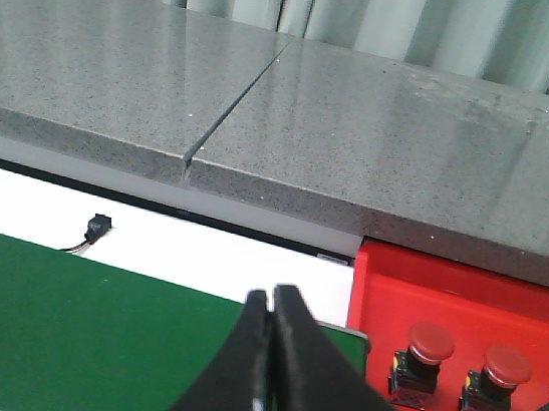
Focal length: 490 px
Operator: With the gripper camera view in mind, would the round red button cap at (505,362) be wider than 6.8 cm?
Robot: No
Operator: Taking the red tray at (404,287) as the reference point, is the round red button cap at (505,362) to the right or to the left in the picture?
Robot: Right
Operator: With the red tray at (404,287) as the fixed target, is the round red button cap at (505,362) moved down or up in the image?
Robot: Up
